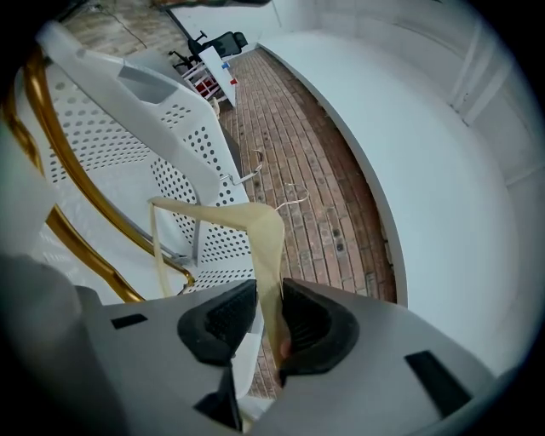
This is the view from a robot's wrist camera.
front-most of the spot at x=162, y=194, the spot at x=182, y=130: spot at x=182, y=130
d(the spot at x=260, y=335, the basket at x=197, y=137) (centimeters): 34
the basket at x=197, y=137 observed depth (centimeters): 20
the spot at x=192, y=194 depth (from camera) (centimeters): 24
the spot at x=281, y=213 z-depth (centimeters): 69
